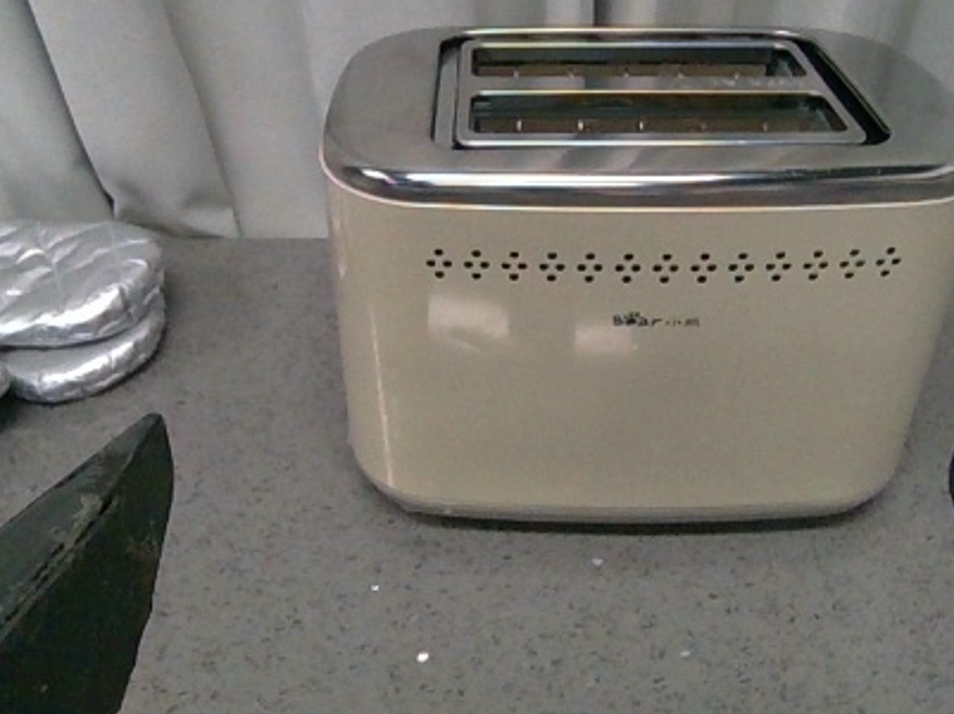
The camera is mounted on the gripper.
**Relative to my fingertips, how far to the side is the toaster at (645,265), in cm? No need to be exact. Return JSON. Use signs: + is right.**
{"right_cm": 6}

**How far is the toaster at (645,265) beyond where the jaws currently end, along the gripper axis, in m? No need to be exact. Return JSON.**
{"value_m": 0.21}

